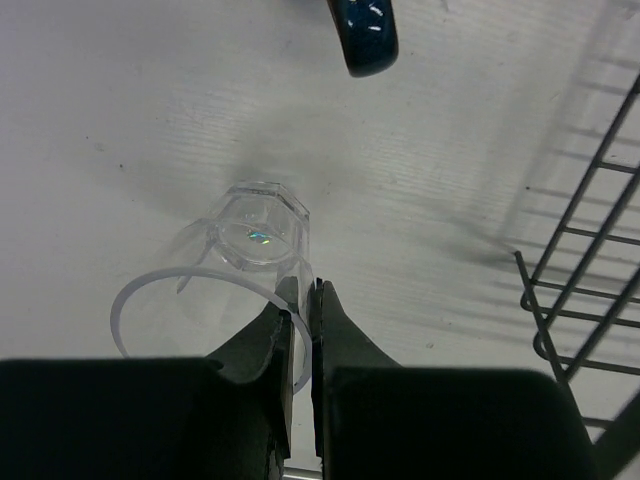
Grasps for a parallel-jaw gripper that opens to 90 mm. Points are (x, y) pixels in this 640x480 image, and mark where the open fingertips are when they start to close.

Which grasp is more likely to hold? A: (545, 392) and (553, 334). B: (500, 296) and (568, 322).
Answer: B

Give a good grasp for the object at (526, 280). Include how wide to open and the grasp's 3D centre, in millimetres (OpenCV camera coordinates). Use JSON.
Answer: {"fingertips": [[520, 286], [556, 335]], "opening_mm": 38, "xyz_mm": [98, 32, 178]}

